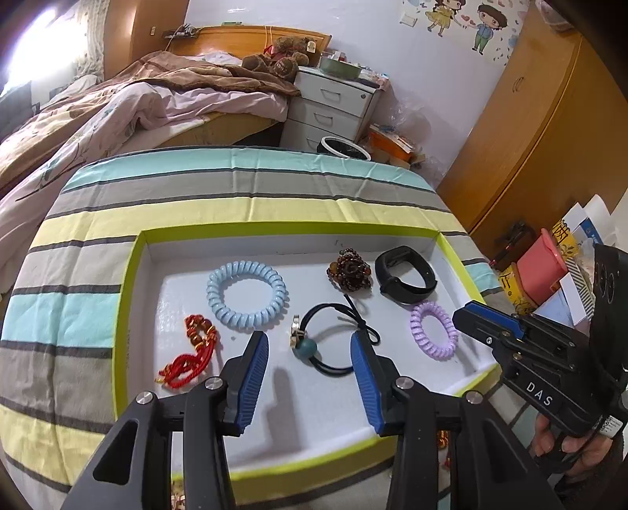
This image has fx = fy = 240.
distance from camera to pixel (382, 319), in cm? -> 18.3 centimeters
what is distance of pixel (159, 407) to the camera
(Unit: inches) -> 2.5 inches
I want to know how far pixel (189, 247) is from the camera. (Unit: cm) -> 15.9 centimeters
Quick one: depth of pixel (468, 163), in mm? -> 1020 millimeters
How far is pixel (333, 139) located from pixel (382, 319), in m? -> 1.099 meters
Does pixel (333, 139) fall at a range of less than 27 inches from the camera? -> No
